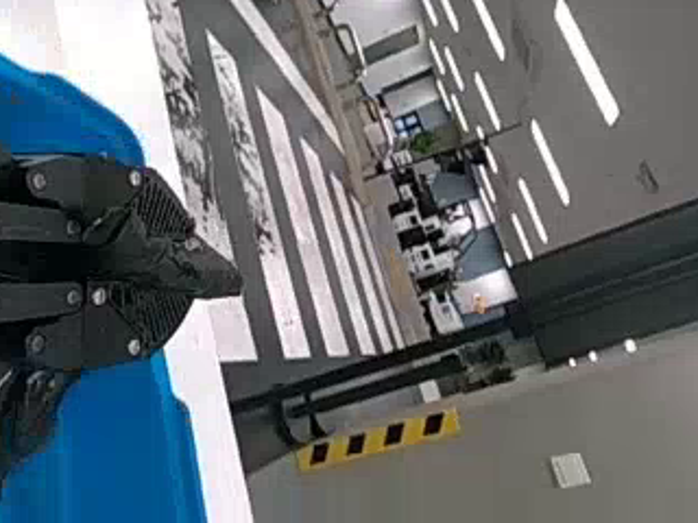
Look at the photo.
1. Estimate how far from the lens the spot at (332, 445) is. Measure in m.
2.255 m
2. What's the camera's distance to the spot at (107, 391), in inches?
11.2 in
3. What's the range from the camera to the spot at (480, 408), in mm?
2101 mm
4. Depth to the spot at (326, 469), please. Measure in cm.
223.8 cm
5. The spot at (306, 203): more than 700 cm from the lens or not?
No
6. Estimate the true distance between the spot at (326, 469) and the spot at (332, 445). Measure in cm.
11.4 cm
